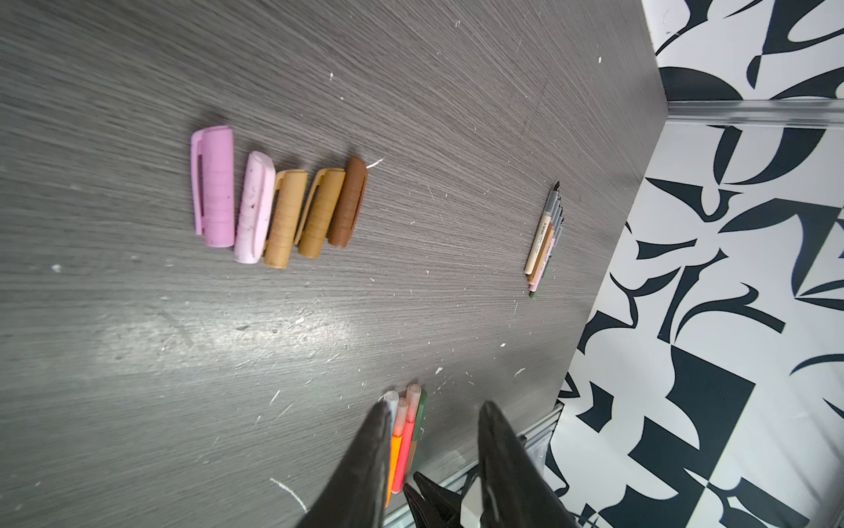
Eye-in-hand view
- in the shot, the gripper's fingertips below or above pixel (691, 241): below
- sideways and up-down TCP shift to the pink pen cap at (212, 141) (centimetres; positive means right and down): [-11, -7]
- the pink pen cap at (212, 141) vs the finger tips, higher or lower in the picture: higher
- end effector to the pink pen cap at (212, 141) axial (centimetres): 9
